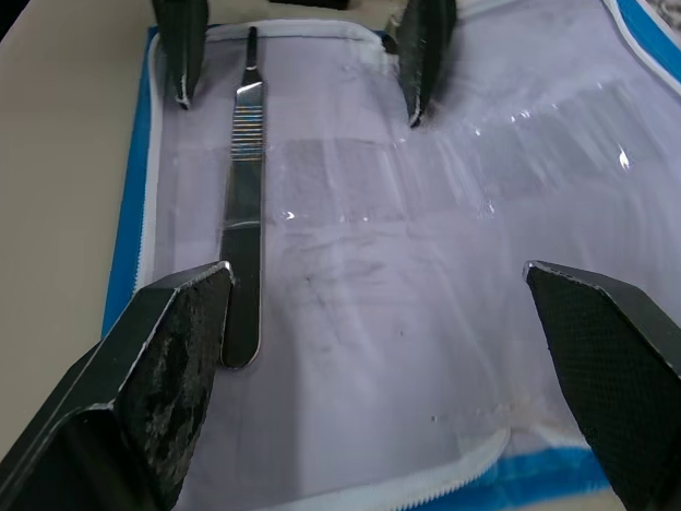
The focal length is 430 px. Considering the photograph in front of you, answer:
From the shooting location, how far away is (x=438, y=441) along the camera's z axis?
0.094 m

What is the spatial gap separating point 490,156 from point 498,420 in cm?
8.3

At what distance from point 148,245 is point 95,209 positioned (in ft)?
0.082

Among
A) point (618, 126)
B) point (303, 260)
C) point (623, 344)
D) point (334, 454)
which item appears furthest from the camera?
point (618, 126)

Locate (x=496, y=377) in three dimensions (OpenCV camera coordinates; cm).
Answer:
(3.8, 2.9, 10.4)

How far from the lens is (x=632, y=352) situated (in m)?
0.065

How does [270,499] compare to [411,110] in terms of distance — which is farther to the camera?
[411,110]

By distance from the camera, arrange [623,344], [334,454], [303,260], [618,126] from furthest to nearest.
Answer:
1. [618,126]
2. [303,260]
3. [334,454]
4. [623,344]

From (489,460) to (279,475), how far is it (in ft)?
0.149

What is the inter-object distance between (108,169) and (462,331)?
0.369 feet

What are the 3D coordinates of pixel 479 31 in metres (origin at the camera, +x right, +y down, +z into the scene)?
(0.052, -0.084, 0.158)

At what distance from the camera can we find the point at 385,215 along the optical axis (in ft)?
0.406

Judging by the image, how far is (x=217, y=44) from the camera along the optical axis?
0.509ft

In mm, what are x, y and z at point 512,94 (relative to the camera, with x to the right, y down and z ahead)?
(61, -57, 150)

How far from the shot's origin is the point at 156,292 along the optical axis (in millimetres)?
72

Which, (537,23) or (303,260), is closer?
(303,260)

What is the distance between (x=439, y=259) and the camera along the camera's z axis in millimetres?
119

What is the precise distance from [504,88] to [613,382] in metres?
0.114

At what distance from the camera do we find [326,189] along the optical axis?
4.99 inches

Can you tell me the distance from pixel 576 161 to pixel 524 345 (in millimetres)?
69

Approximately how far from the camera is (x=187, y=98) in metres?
0.134

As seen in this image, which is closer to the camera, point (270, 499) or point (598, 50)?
point (270, 499)

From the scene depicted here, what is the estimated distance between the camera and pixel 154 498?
6.3cm
